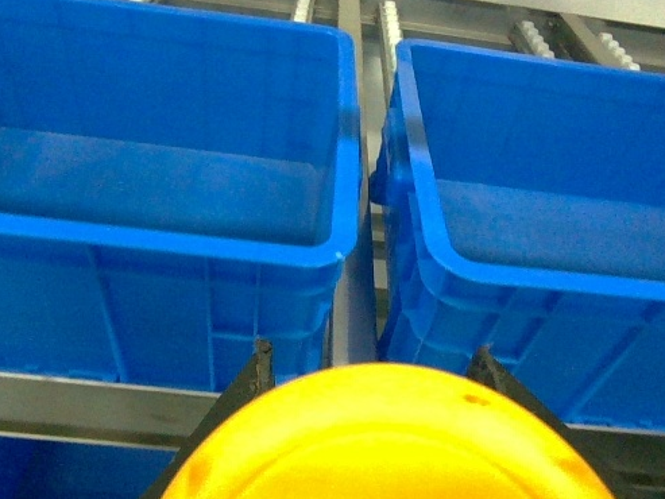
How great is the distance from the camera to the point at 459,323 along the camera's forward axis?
0.331 meters

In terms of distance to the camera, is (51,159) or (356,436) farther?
(51,159)

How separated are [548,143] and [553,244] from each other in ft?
0.369

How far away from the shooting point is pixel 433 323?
336 mm

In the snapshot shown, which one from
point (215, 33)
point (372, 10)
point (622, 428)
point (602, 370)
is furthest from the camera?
point (372, 10)

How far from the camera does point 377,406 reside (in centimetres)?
8.5

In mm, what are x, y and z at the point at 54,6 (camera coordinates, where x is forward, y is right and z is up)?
(499, -259, 228)

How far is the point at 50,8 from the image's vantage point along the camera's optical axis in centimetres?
50.1

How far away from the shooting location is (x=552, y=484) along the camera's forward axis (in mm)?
69

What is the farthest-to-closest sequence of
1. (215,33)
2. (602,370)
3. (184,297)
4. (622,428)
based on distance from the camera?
(215,33) → (622,428) → (602,370) → (184,297)

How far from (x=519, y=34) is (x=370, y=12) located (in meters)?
0.302

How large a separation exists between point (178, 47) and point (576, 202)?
471 mm

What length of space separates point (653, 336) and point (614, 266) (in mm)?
259

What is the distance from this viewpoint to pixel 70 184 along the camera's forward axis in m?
0.545

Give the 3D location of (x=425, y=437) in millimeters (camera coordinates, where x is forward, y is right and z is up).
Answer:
(82, 14, -29)

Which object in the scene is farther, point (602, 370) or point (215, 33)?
point (215, 33)

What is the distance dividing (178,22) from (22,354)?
1.069 feet

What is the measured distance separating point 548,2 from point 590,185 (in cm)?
64.2

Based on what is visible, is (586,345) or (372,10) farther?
(372,10)

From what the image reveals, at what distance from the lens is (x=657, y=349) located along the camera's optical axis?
0.342m

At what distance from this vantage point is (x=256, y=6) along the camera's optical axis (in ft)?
3.532

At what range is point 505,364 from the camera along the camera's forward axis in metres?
0.355

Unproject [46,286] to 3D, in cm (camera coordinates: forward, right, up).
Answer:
(31.5, -16.8, -2.2)
